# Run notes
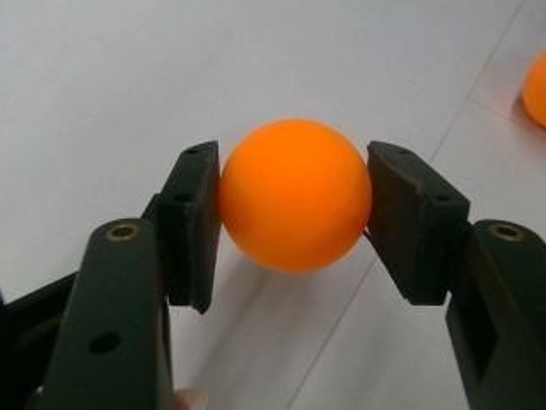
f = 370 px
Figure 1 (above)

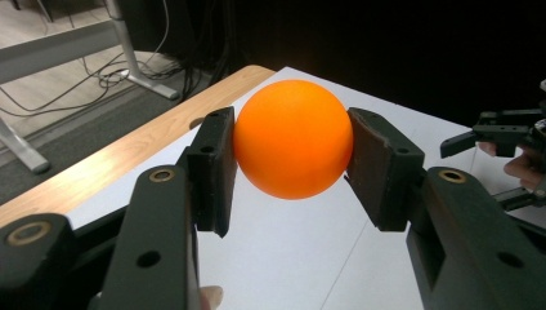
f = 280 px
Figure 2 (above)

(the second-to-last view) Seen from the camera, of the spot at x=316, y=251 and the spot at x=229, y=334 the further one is the spot at x=229, y=334.
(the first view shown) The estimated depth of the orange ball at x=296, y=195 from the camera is 83 millimetres.
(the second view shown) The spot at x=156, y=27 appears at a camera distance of 1823 millimetres.
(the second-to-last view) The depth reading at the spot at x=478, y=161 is 163 millimetres.
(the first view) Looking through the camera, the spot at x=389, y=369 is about 123 millimetres away.
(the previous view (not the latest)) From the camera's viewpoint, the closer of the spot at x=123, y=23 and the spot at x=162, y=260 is the spot at x=162, y=260.
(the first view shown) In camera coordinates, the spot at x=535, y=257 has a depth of 67 millimetres.
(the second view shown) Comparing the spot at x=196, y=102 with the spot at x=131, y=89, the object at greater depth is the spot at x=131, y=89.
